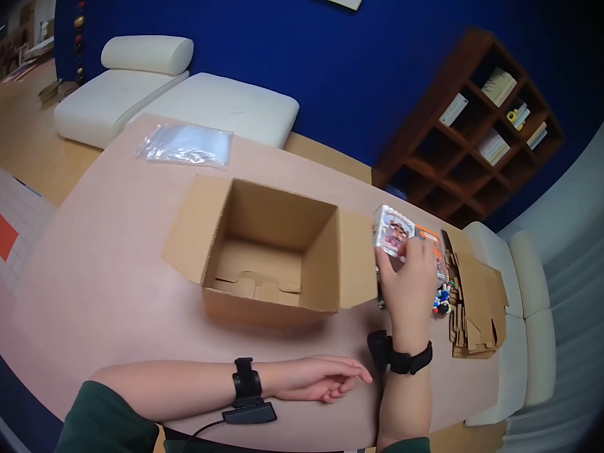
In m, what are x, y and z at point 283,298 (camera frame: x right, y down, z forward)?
(-0.030, 0.122, 0.380)

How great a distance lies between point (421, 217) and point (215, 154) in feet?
1.923

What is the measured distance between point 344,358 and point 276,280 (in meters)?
0.173

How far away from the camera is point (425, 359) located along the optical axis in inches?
9.98

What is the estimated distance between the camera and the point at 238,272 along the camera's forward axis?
0.369m

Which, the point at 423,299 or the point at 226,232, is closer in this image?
the point at 423,299

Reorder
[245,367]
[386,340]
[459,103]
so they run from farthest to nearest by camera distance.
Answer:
1. [459,103]
2. [386,340]
3. [245,367]

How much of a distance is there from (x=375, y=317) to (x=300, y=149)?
5.257 feet

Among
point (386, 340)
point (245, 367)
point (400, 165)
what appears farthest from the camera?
point (400, 165)

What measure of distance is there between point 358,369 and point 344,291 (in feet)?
0.422

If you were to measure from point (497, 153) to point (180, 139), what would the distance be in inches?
81.69

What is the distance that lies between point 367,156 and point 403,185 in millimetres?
405

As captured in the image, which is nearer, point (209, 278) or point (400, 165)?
point (209, 278)

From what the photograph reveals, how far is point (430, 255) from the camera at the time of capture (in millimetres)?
297

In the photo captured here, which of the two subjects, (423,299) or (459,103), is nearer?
(423,299)

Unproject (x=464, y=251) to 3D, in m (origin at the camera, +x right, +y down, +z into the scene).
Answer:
(0.494, 0.074, 0.576)

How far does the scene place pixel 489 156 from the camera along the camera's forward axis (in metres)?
1.340

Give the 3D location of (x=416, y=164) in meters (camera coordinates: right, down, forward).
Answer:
(0.879, -0.471, 1.577)

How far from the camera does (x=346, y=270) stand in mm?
275

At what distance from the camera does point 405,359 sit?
25.7cm

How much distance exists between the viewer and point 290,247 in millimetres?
434

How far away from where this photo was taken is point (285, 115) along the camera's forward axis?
1434mm

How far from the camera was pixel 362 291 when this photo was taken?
26.4cm
